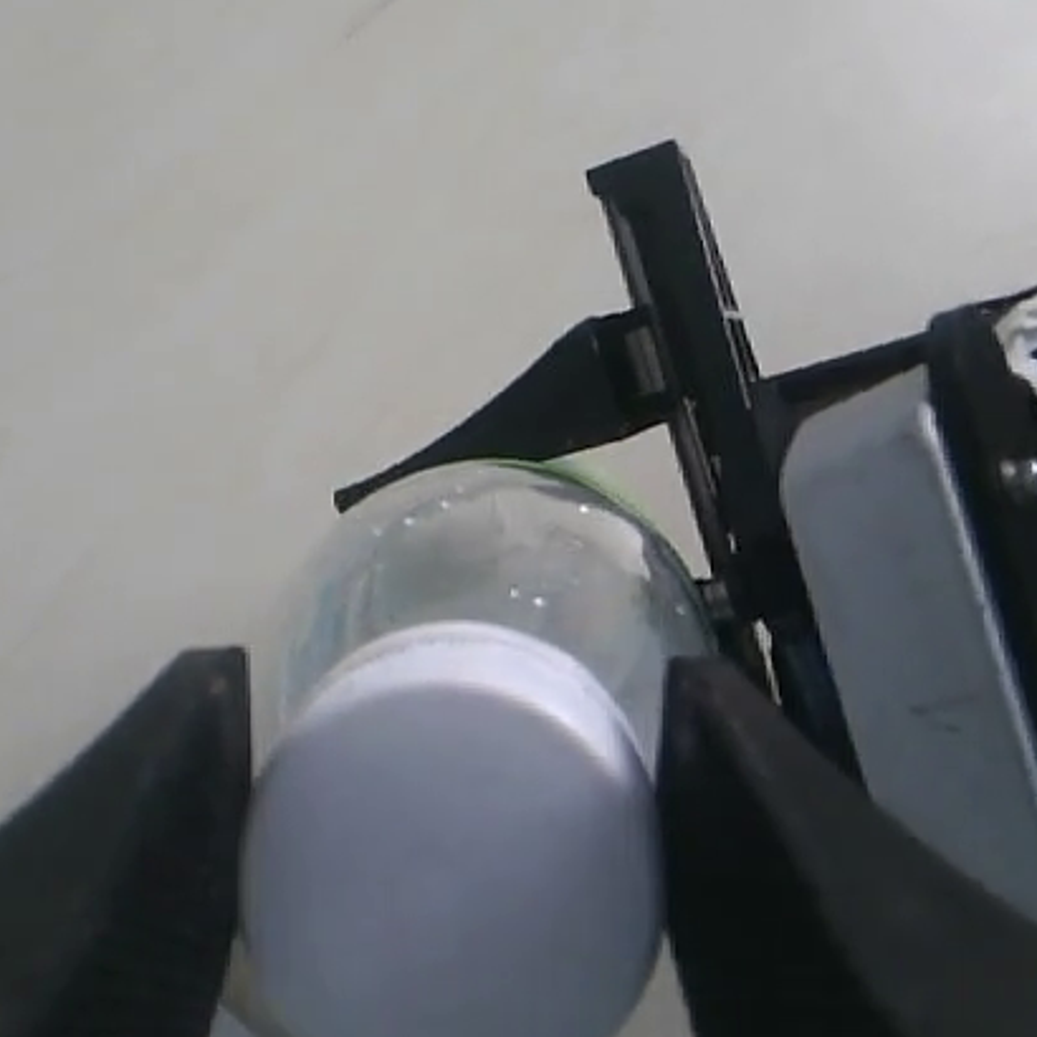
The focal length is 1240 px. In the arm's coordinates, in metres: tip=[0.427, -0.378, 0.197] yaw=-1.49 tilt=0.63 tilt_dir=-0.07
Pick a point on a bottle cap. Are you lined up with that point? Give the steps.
Bottle cap: pixel (459, 876)
Going straight down, the gripper lands at: (372, 746)
Offset right in the picture ≈ -0.005 m (measured parallel to the ground, though from here the point appears right of the landing spot)
Offset up in the picture ≈ -0.009 m
Picture right, in the arm's axes = (cos(yaw), sin(yaw)) = (cos(-1.49), sin(-1.49)) = (0.081, -0.997)
Picture up, in the arm's axes = (-sin(yaw), cos(yaw)) = (0.997, 0.081)
Move = offset right × picture right + offset up × picture up = -0.005 × (0.081, -0.997) + (-0.009) × (0.997, 0.081) = (-0.009, 0.004) m
Target = tip + move = (0.427, -0.378) + (-0.009, 0.004) = (0.418, -0.374) m
Distance to move = √((-0.009)² + 0.004²) = 0.010 m
Lined up (within 0.02 m)? 0.010 < 0.02, so yes
